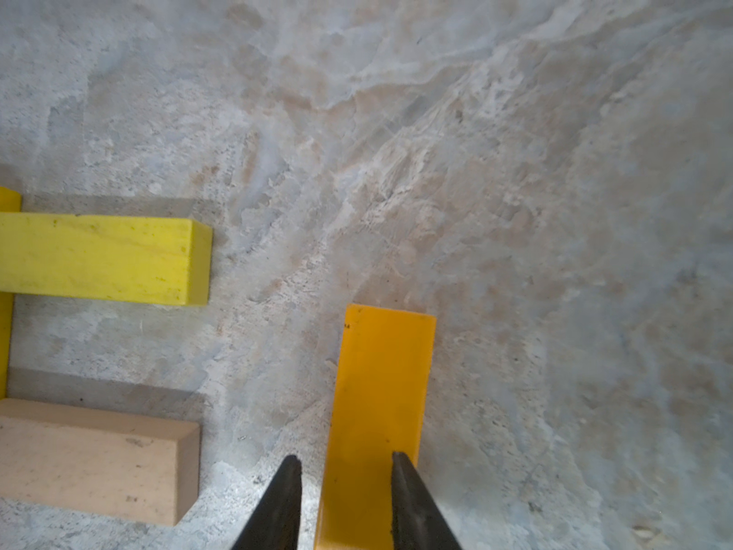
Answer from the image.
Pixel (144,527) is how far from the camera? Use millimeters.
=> ~115 millimeters.
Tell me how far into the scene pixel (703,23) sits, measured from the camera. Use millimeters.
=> ~119 millimeters.
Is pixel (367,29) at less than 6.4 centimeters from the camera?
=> Nope.
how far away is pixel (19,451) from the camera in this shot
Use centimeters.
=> ~10.4 centimeters.
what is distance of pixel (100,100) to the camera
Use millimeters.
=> ~129 millimeters.
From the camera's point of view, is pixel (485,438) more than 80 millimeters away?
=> Yep.
